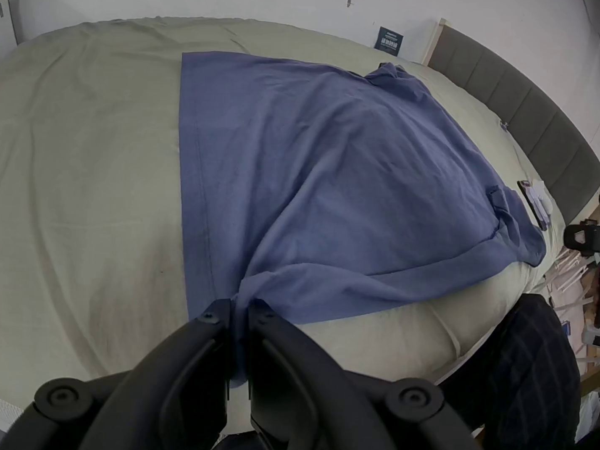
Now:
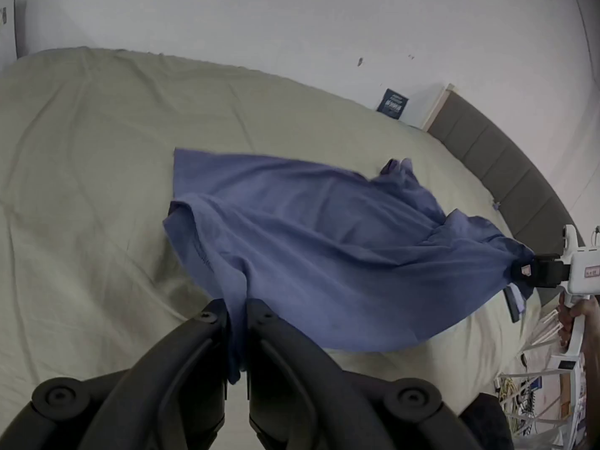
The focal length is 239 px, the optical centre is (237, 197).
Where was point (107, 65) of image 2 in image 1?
[108, 28]
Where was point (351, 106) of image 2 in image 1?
[349, 44]
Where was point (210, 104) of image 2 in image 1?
[209, 37]
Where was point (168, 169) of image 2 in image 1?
[176, 71]
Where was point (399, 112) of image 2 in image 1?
[397, 49]
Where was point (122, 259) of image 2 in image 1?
[137, 125]
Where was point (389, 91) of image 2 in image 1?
[383, 29]
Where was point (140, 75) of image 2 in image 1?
[140, 29]
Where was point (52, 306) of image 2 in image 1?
[66, 170]
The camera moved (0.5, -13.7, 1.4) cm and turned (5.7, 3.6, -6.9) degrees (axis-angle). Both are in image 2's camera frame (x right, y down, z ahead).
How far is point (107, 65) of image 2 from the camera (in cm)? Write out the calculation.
In image 1: (108, 28)
Lens distortion: too large to triangulate
Depth ≈ 58.9 cm
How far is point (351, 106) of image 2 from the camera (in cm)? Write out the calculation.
In image 1: (349, 44)
Lens distortion: too large to triangulate
Depth ≈ 87.8 cm
